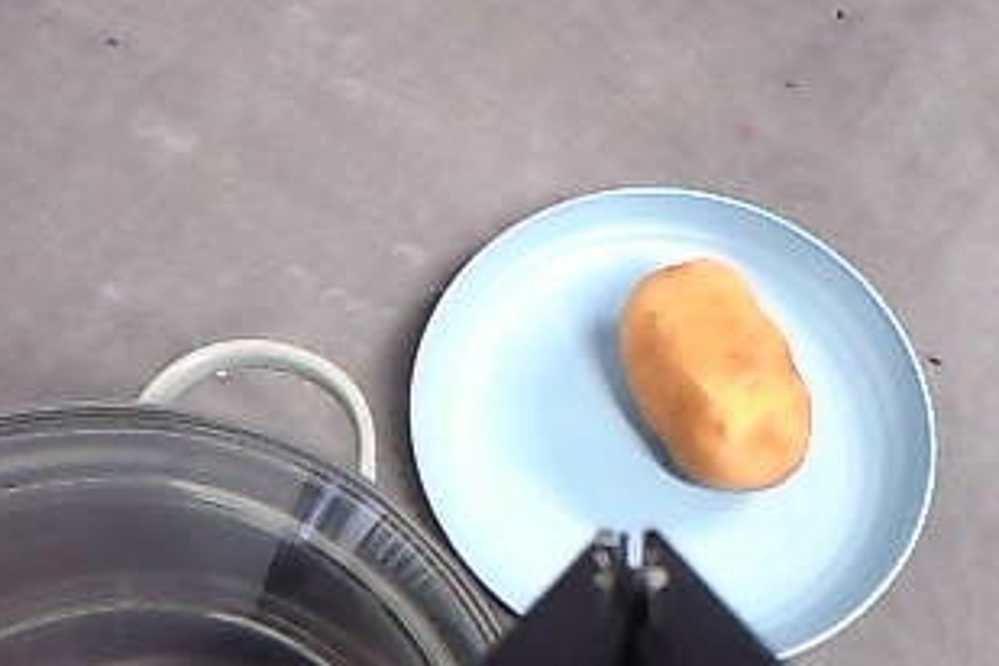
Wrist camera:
In this shot, the vertical image direction of the lid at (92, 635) with respect to the plate at (535, 457) is down.
The move from the potato at (722, 396) to the plate at (535, 457) in camera left/right, up/down and forward/back is 6.8 cm to the left, 2.6 cm down and 3.3 cm forward.
Horizontal move in the image needed to bring the lid to the plate at (535, 457): right.
